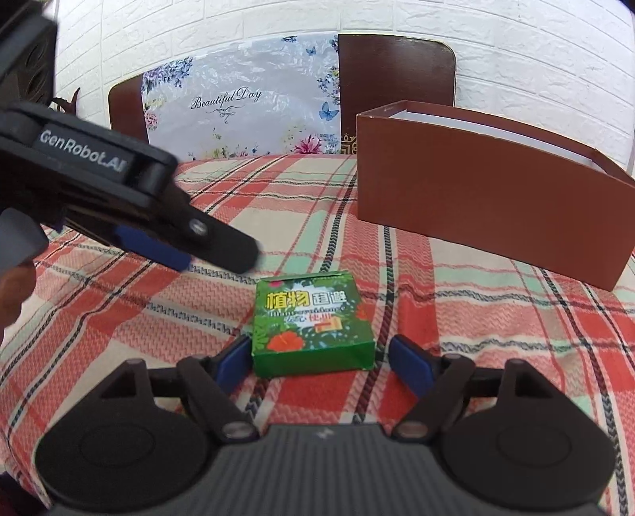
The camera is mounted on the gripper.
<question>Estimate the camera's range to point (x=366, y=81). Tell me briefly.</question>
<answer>Looks like 17.0in.</answer>
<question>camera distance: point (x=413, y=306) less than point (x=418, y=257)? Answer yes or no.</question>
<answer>Yes</answer>
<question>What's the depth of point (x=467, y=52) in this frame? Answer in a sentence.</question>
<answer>That's 14.6in.</answer>
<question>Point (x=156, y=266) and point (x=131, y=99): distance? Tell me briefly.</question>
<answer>Close to 24.2in.</answer>
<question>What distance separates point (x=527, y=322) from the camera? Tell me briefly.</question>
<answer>6.1in, roughly.</answer>
